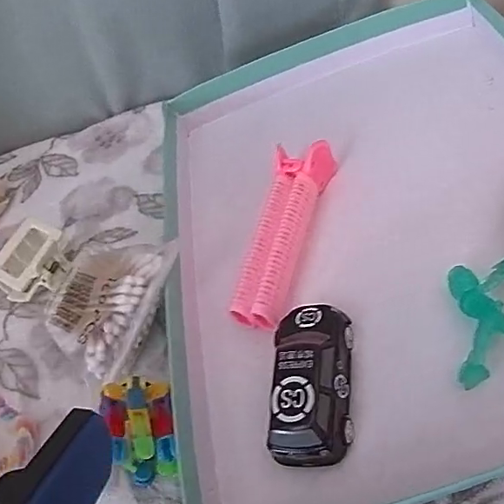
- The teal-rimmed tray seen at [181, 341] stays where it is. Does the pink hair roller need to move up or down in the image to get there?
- down
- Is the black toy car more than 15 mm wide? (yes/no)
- yes
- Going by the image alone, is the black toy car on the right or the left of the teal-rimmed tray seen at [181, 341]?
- right
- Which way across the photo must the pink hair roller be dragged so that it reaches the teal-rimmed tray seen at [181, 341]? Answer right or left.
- left
